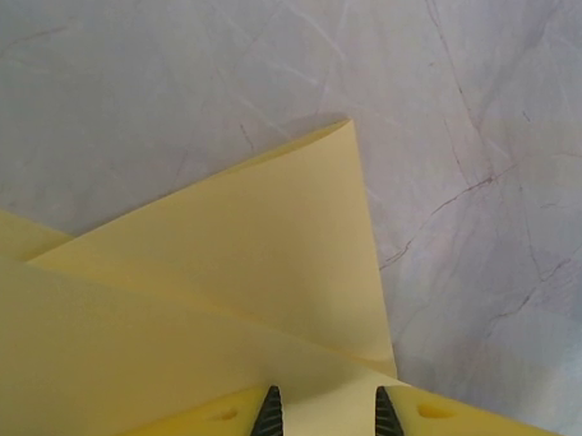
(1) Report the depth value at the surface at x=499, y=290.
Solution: 14.6cm
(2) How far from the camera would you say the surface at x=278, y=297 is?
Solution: 8.9cm
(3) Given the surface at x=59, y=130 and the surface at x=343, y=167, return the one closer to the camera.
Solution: the surface at x=59, y=130
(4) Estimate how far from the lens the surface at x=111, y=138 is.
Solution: 6.7cm
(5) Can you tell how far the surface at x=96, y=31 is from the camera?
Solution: 6.3cm
